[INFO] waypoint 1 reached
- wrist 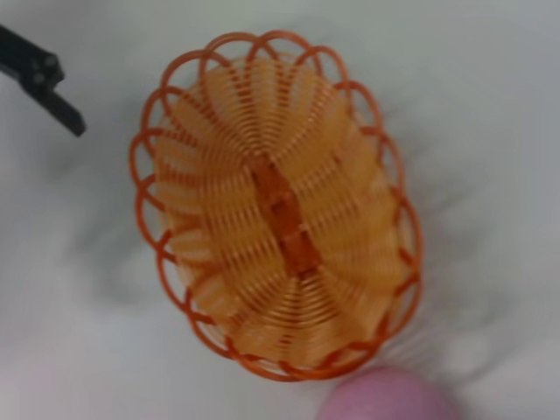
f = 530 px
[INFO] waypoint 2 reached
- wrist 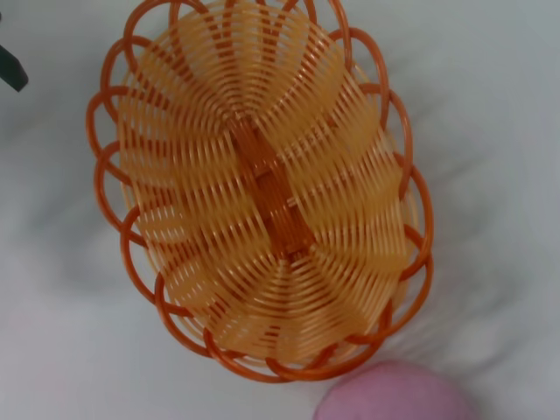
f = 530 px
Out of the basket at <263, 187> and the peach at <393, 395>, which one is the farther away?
The basket.
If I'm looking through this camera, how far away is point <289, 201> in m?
0.221 meters.
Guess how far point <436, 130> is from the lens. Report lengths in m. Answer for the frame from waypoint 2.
0.232 meters.
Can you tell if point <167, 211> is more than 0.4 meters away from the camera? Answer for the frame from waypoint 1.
No.
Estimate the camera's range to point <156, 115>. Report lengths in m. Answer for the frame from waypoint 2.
0.229 meters.
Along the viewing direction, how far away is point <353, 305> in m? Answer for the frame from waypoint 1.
0.230 meters.
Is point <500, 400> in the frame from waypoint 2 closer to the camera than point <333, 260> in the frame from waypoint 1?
Yes.
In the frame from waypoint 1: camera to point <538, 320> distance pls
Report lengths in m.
0.227 meters.
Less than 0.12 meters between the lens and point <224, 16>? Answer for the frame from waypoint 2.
No.
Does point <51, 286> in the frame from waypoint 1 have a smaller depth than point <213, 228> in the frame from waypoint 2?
No.
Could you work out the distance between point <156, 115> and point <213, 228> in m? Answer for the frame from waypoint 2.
0.056 meters.
